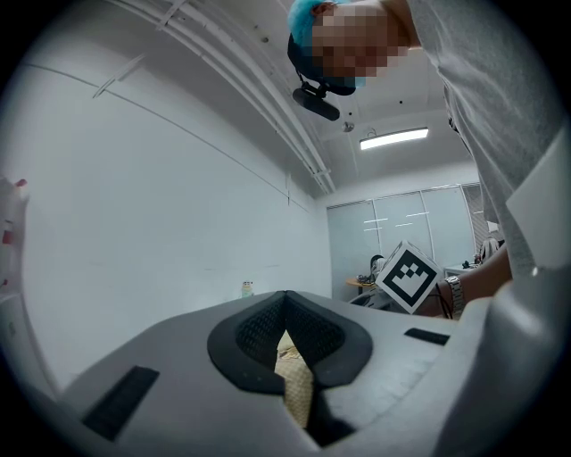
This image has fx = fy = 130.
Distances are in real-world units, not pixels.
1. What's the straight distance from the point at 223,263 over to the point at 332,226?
That's roughly 2.694 metres.
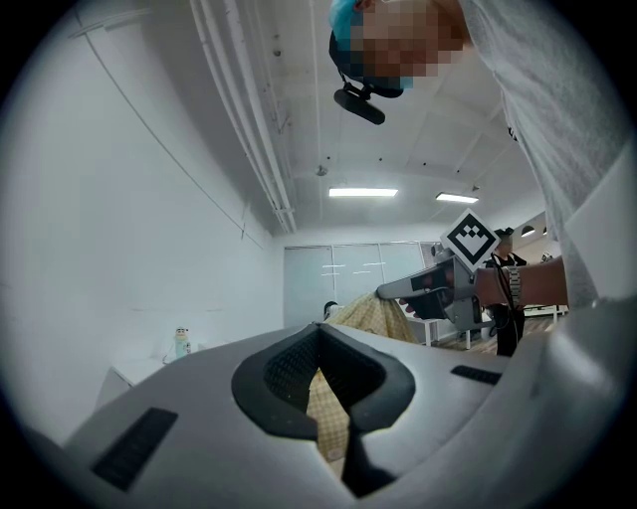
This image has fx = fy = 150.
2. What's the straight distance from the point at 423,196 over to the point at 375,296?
That's roughly 4.398 metres.
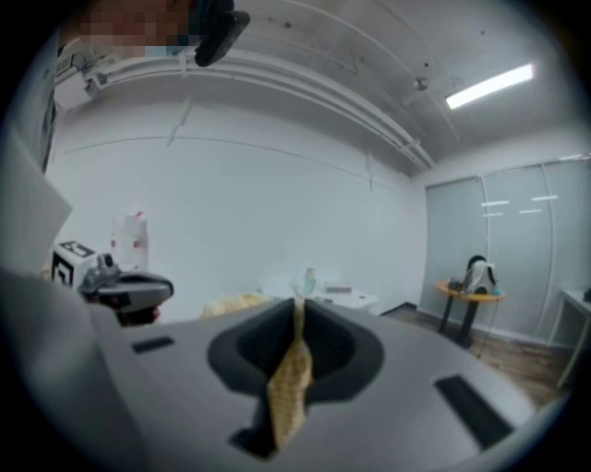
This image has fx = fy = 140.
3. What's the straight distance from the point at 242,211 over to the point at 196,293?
That's roughly 0.890 metres.
